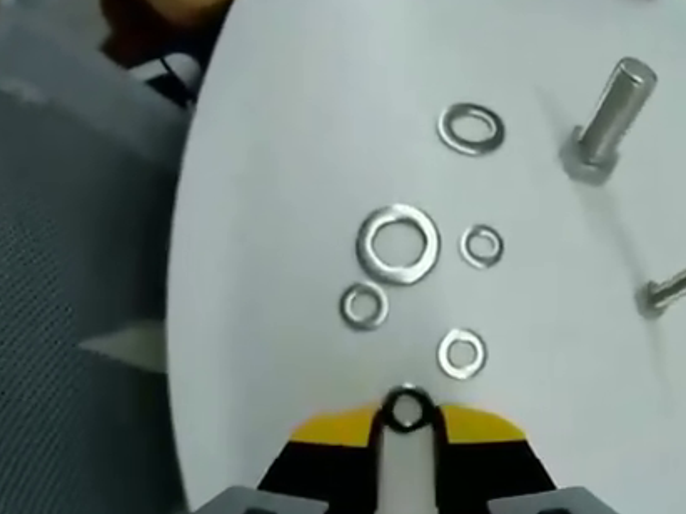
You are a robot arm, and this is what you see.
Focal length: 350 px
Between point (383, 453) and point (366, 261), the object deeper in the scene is point (366, 261).
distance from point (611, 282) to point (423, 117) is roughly 127 mm
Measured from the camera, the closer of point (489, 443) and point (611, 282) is point (489, 443).
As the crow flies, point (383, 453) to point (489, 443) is 54 mm.
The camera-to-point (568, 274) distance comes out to 130 mm.
